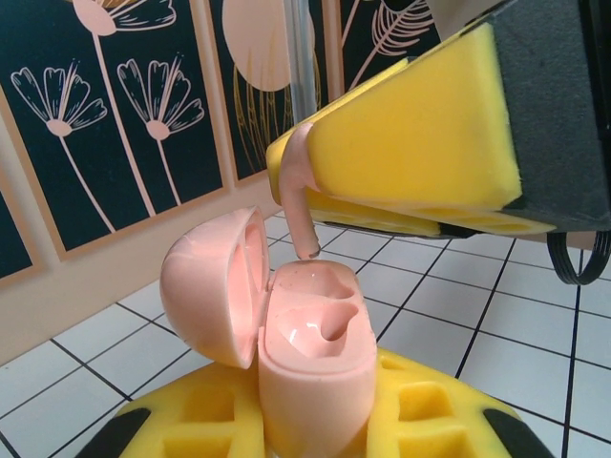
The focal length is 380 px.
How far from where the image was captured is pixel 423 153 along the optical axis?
2.80 inches

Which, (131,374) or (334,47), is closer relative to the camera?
(131,374)

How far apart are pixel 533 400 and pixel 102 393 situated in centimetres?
46.4

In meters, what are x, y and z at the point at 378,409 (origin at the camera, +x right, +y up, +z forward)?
(0.013, -0.030, 0.063)

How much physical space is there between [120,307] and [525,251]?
0.67m

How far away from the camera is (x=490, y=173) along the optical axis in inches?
2.70

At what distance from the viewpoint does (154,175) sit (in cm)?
62.6

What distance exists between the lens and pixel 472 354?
435mm

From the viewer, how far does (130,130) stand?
22.85 inches

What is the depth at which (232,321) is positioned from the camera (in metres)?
0.07

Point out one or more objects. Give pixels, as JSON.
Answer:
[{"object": "charging case", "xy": [315, 352]}]

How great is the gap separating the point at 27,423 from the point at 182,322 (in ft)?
1.56

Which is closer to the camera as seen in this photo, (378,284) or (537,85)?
(537,85)

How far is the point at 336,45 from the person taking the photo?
0.81 metres

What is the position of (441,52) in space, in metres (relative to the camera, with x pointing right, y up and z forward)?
(0.025, 0.032, 0.067)

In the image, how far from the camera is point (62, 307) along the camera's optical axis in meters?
0.54

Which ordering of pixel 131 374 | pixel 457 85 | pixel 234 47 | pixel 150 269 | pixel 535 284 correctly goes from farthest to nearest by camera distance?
pixel 234 47 → pixel 150 269 → pixel 535 284 → pixel 131 374 → pixel 457 85

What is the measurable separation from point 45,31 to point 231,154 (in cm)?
35.3
